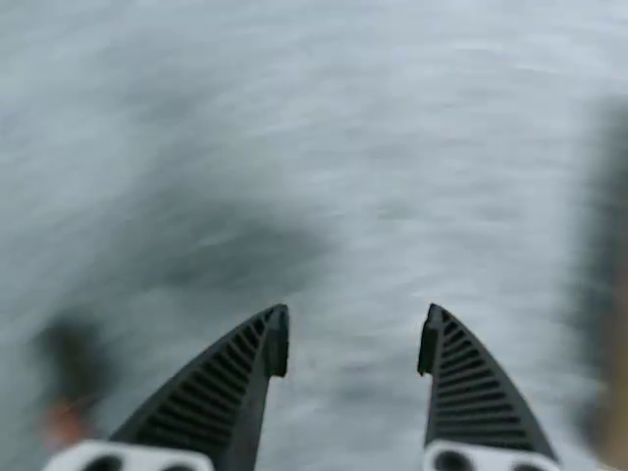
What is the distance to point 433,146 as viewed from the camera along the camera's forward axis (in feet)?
0.708

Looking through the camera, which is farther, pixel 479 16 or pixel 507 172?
pixel 479 16

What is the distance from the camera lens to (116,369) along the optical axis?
0.608 ft

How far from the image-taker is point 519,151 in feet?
0.705

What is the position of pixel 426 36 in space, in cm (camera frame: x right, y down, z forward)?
(5.3, -10.6, 23.7)

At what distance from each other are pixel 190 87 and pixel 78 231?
8.9 centimetres

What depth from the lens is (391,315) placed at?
191 millimetres

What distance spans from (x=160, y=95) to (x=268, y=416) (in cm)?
16.4

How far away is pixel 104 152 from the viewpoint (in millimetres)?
216

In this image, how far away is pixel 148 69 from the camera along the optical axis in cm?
23.2

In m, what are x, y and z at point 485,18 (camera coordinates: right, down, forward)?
(0.086, -0.118, 0.241)

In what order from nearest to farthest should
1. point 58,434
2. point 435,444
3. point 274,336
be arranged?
point 435,444 → point 274,336 → point 58,434

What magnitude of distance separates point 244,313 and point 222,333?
1.2 centimetres

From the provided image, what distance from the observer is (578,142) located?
217 mm

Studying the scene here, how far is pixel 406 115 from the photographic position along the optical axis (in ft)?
0.727

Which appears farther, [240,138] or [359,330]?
[240,138]

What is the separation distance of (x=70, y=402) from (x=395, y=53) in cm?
22.3

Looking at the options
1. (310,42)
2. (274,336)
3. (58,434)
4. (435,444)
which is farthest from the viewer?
(310,42)

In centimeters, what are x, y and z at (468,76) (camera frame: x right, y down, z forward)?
(7.3, -8.2, 22.9)

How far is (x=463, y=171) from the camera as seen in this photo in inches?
8.33

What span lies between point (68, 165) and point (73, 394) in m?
0.107

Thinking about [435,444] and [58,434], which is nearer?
[435,444]

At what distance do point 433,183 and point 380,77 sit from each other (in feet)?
0.212
